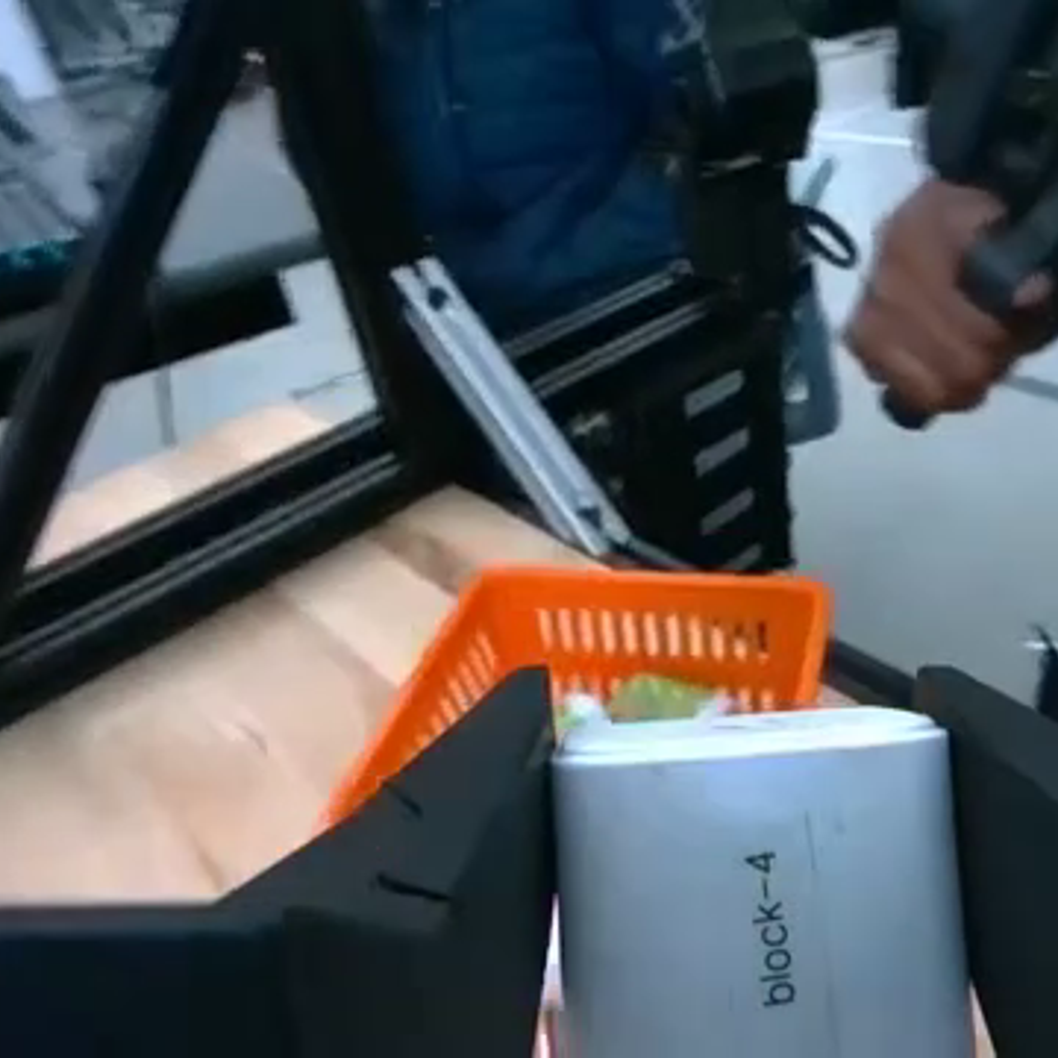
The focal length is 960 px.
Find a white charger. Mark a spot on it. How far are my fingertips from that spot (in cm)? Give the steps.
Where the fingertips would meet: pixel (755, 703), depth ≈ 11.0 cm
White charger: pixel (759, 862), depth ≈ 8.4 cm
Ahead = object depth - fingertip depth = 8.4 - 11.0 = -2.6 cm
Right of the fingertips ≈ -0.2 cm
Down from the fingertips ≈ 1.0 cm
Straight-line distance = √(ahead² + right² + down²) = √((-2.6)² + (-0.2)² + 1.0²) = 2.8 cm
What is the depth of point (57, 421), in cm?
34.5
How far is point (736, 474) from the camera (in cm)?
59.9
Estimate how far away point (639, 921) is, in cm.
8.3
